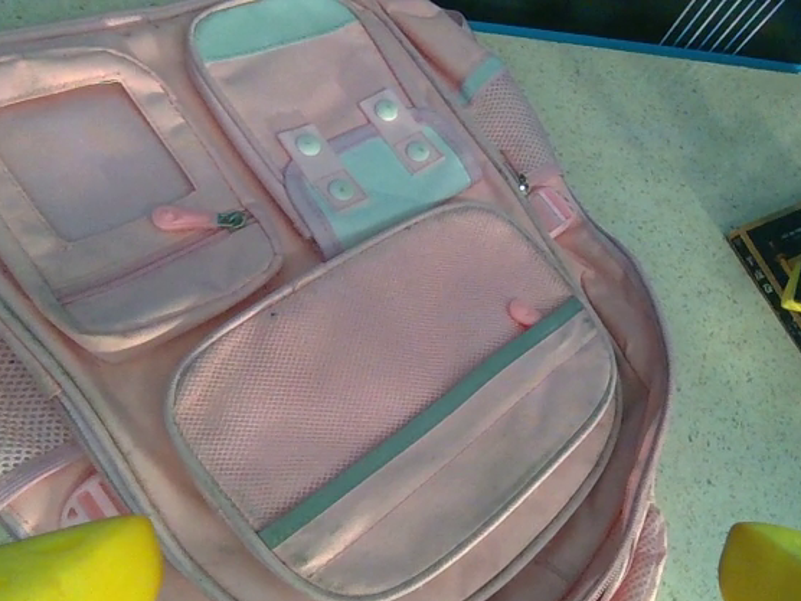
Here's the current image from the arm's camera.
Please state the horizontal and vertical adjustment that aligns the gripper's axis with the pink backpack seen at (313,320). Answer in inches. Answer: left: 2.4 inches, down: 1.5 inches
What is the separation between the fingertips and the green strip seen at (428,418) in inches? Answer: 6.7 inches
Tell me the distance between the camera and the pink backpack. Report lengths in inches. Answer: 10.5 inches
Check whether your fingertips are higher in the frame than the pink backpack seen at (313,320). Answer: no
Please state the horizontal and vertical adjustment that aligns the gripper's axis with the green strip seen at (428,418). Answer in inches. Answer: left: 0.2 inches, down: 3.1 inches
